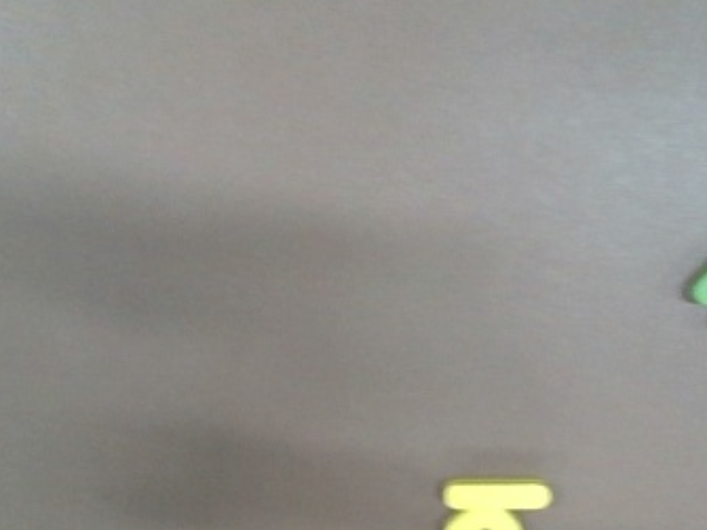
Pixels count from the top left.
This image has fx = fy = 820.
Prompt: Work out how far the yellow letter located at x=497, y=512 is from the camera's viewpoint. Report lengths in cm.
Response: 25.9 centimetres.

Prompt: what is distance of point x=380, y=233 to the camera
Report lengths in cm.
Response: 26.6 centimetres.

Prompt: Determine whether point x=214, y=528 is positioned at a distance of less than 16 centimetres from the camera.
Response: No.

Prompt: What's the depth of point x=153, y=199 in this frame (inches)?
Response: 10.7 inches.

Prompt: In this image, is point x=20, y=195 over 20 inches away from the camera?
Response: No.

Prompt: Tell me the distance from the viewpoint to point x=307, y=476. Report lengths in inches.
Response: 10.8 inches.

